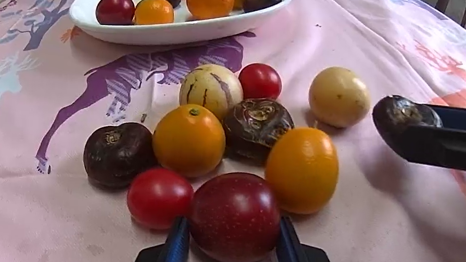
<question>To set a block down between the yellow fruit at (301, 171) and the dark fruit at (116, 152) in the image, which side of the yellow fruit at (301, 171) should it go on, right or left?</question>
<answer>Left</answer>
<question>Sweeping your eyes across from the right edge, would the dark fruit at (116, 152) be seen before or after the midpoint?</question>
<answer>After</answer>
